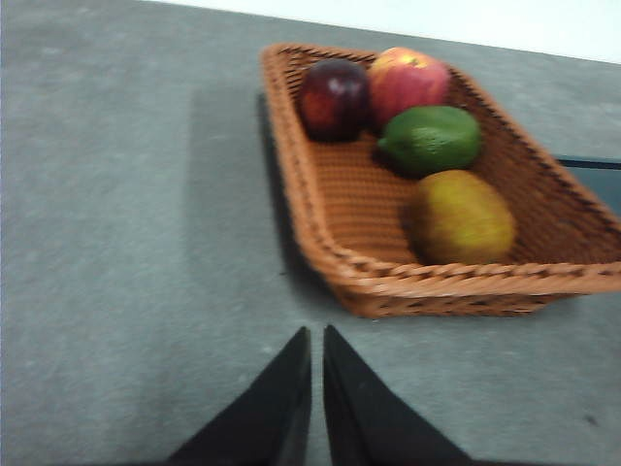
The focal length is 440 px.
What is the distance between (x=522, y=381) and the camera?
0.784 ft

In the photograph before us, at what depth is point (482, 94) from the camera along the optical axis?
0.384 m

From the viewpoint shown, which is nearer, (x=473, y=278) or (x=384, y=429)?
(x=384, y=429)

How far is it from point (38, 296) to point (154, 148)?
0.156 meters

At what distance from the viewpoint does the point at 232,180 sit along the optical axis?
13.03 inches

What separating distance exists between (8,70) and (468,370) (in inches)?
17.92

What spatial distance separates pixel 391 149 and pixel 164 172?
172mm

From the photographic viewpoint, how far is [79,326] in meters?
0.217

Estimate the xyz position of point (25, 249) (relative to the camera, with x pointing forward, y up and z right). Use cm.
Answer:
(24.8, -0.9, -16.4)

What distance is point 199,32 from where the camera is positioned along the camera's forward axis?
555 mm

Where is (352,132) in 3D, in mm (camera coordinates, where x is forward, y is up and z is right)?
(378, 87, 30)

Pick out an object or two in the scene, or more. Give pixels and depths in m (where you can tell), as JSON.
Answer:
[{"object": "dark purple fruit", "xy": [333, 97], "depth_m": 0.347}, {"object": "yellowish fruit", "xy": [464, 216], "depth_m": 0.256}, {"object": "green fruit", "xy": [432, 138], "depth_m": 0.330}, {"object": "wicker basket", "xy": [321, 194]}, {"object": "desk", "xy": [115, 243], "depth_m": 0.263}, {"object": "red apple", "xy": [408, 83], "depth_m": 0.357}]

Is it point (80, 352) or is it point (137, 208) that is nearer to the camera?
point (80, 352)

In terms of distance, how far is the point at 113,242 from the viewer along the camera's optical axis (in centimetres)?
26.3

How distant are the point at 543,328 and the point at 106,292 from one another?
10.03 inches

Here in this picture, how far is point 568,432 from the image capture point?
22.0cm

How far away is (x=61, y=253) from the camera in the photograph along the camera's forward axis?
0.250 m

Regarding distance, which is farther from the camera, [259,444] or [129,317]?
[129,317]
